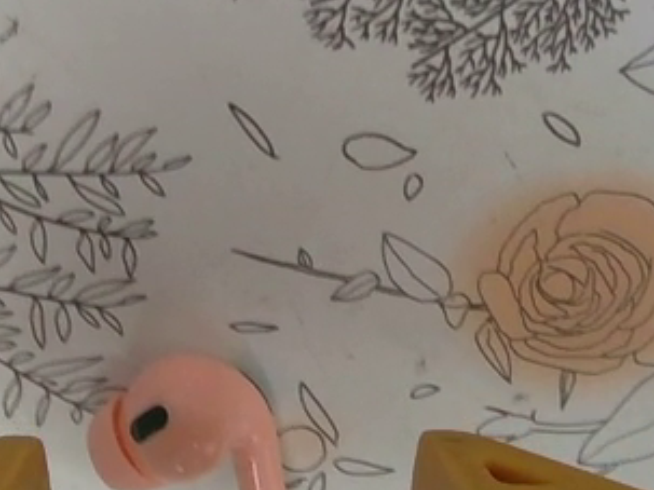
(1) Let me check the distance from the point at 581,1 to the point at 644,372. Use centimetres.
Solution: 5.2 cm
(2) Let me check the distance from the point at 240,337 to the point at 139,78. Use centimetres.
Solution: 3.7 cm
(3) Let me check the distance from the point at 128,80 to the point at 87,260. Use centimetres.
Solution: 2.4 cm
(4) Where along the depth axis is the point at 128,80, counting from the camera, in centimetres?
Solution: 9.6 cm
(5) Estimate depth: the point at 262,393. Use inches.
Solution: 4.6 in
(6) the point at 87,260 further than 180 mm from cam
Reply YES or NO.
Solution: NO
